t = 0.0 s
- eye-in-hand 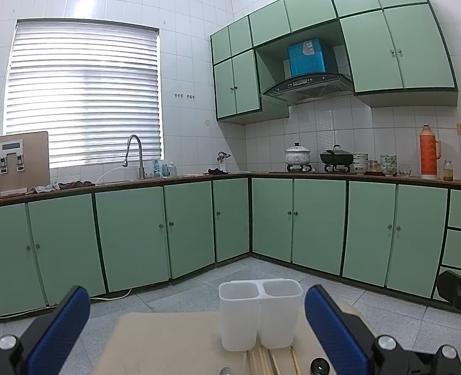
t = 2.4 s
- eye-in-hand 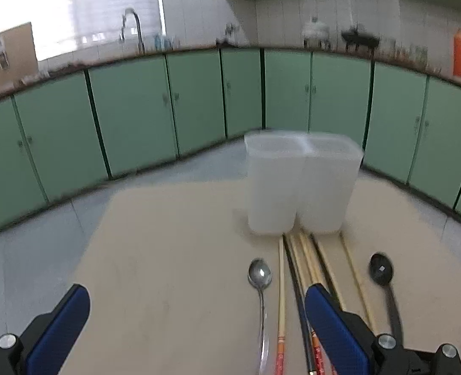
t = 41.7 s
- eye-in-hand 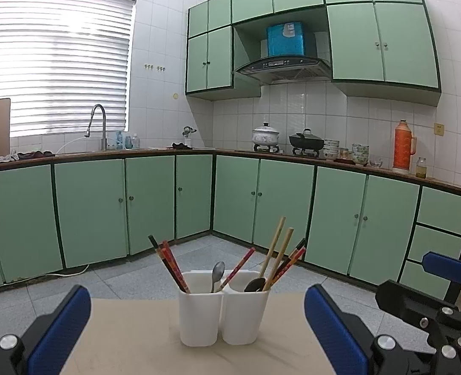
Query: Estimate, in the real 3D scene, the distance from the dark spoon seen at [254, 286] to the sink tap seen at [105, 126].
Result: 188 cm
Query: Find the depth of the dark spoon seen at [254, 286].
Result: 42 cm
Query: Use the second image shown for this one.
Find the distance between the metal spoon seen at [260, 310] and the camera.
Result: 24 cm
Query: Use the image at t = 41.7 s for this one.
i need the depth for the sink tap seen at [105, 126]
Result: 186 cm
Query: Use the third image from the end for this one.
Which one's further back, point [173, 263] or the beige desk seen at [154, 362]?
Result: point [173, 263]
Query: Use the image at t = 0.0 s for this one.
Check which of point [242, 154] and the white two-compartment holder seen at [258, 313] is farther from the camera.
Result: point [242, 154]
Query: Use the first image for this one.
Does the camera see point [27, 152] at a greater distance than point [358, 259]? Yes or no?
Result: no
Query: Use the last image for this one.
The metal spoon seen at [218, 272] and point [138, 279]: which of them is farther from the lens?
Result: point [138, 279]
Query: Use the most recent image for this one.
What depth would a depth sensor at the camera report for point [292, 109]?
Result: 235 cm
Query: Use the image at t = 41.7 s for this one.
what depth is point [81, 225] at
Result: 143 cm
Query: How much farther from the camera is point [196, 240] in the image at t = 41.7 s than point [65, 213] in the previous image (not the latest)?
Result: 97 cm
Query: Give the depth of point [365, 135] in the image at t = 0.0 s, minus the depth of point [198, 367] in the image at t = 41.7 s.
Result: 168 cm
